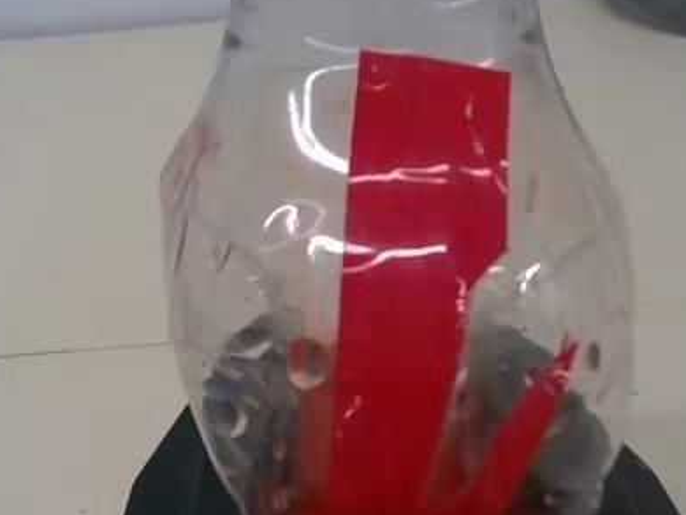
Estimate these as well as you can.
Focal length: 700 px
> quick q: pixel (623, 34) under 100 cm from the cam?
yes
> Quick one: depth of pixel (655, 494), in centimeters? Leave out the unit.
7.1
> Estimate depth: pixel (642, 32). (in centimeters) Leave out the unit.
43.9
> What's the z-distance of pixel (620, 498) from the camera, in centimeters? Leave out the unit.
7.0
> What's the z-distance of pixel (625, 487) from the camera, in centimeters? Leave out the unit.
7.1
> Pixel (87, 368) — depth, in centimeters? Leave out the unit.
22.1
